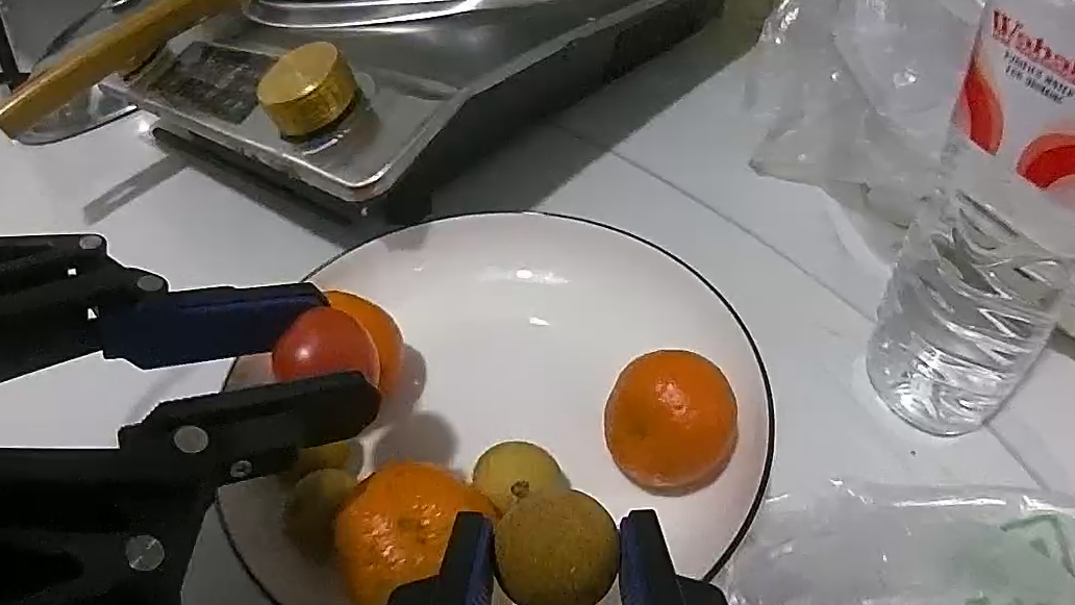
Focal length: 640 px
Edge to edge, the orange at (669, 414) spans 38 mm.
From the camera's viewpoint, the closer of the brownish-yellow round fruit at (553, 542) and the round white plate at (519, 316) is the brownish-yellow round fruit.
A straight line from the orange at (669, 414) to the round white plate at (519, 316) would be 91 mm long.
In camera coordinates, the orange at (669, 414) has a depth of 174 mm.
